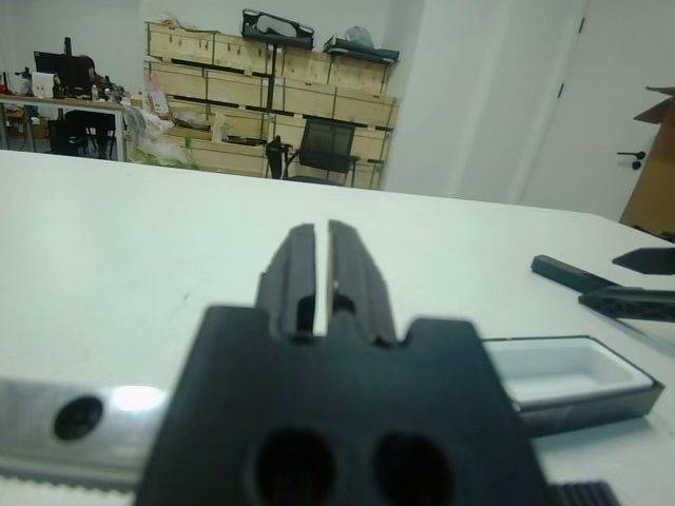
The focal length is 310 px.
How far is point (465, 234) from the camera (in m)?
0.468
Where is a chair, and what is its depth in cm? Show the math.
Location: (322, 149)
Endpoints: (266, 147), (349, 153)
Span in the image = sqrt((349 - 266)^2 + (153 - 147)^2) = 83 px
Actual span: about 62.0 cm
Depth = focal length * actual span / span in the image = 310 * 62.0 / 83 = 231.6 cm
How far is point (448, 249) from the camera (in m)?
0.397
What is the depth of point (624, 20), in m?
1.920
